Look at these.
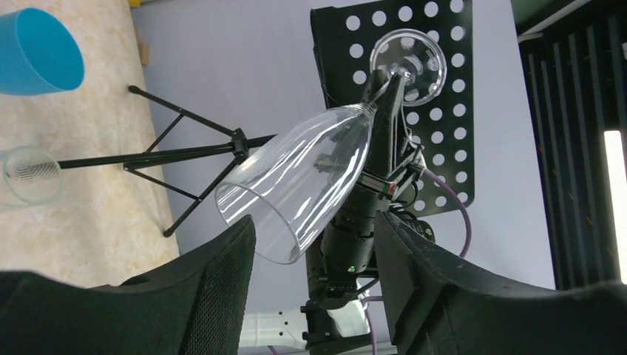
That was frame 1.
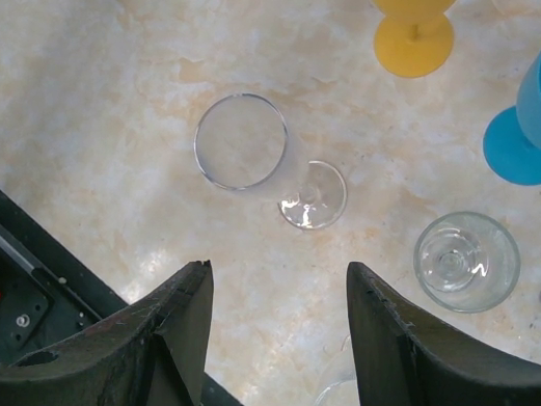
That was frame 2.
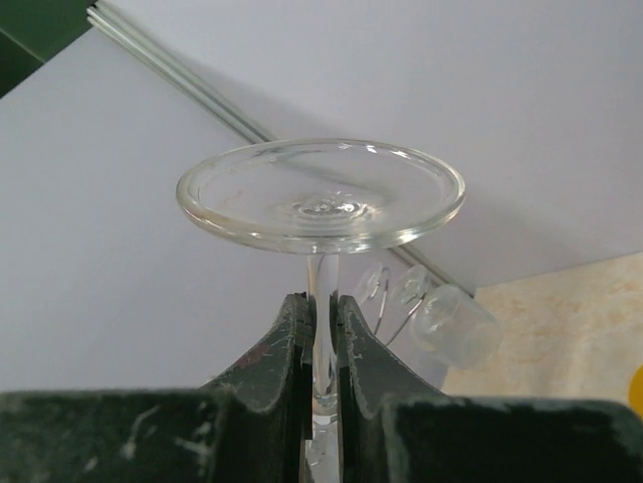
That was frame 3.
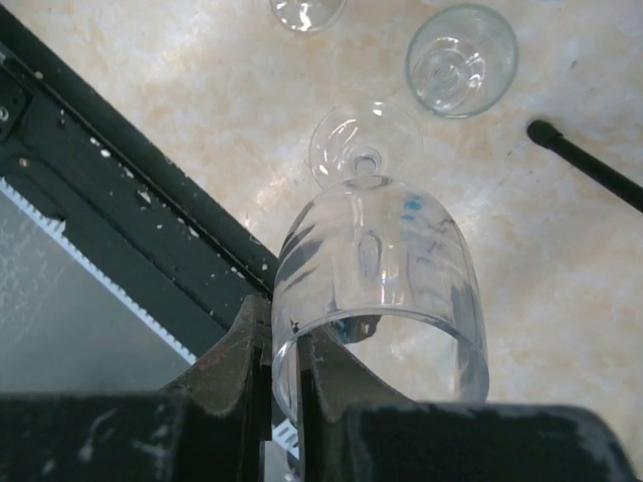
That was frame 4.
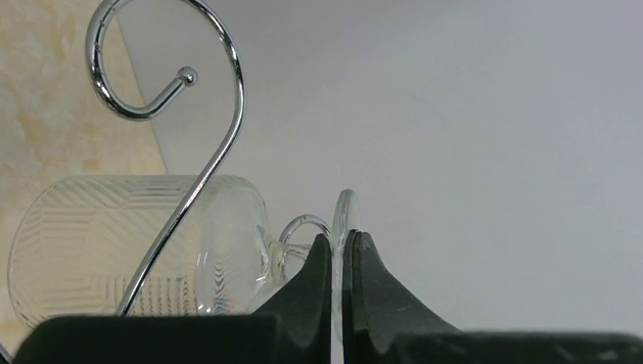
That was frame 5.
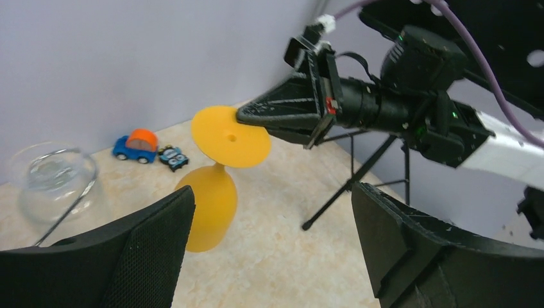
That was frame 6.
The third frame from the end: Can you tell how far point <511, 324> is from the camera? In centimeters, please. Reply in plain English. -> It's about 42.8 cm away.
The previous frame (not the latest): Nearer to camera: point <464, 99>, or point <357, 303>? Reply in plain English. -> Point <357, 303> is the nearer one.
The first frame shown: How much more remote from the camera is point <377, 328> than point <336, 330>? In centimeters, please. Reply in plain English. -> It's 12.9 cm deeper.
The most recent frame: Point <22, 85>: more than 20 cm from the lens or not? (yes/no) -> Yes
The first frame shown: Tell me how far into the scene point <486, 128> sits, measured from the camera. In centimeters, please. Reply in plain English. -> The camera is 78.4 cm from point <486, 128>.
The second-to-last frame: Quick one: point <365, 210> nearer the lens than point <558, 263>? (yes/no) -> No
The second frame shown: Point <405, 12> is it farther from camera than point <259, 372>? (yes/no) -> No
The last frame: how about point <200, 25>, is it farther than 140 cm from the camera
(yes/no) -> No
